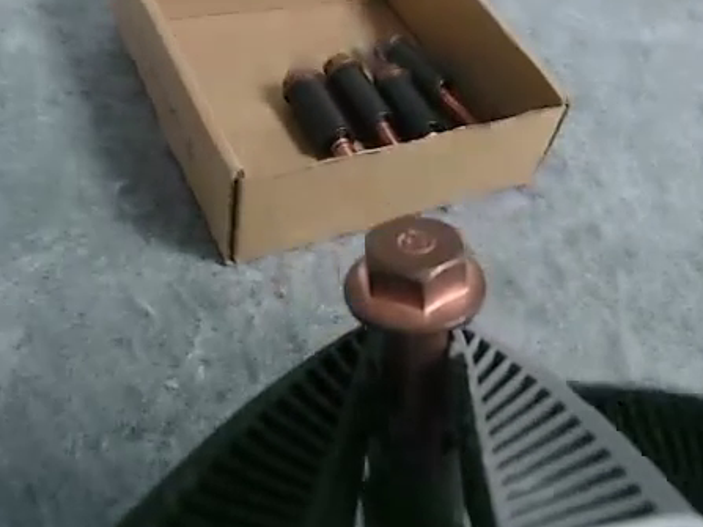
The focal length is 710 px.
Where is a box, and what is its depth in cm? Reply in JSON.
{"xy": [393, 191], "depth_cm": 28.8}
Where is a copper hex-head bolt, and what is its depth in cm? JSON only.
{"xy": [412, 274], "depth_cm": 10.0}
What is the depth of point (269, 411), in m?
0.100
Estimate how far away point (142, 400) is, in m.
0.229
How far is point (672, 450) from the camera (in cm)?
11.9
